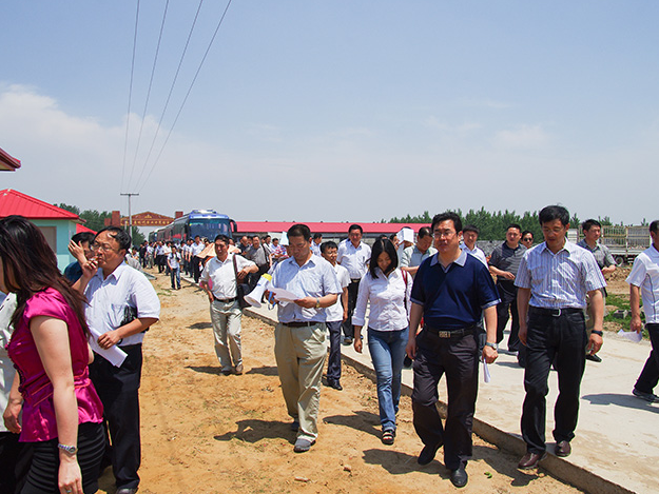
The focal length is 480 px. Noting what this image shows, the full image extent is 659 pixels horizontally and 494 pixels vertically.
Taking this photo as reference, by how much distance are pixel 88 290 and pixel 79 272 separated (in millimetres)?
1195

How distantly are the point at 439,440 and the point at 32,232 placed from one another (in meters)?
3.42

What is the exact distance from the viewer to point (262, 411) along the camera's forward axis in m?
5.61

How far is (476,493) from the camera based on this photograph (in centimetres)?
368

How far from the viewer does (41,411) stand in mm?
2110

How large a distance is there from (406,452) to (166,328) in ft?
27.5

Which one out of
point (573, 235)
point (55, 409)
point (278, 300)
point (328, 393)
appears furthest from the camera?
point (573, 235)

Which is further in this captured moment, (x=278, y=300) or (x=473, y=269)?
(x=278, y=300)

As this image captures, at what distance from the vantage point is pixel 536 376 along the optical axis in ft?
12.9

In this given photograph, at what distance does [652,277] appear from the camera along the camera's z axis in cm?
509

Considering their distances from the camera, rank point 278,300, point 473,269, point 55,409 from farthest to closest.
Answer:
point 278,300 > point 473,269 > point 55,409

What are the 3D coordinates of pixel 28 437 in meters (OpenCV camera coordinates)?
(-1.33, 0.85, 2.11)

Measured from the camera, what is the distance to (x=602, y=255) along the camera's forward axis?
7.26 m

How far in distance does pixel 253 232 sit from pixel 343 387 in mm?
37084

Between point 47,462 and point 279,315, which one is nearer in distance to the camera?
point 47,462

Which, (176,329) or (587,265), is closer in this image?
(587,265)

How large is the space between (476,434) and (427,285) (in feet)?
5.99

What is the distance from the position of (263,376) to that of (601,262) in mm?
5352

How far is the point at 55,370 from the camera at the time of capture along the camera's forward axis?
204 centimetres

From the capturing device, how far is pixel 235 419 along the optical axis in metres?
5.33

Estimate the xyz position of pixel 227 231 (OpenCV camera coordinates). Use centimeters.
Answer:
(-575, -88, 2688)

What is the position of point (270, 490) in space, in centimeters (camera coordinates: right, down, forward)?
(-47, 192, 376)

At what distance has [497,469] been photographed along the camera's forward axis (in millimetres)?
4080
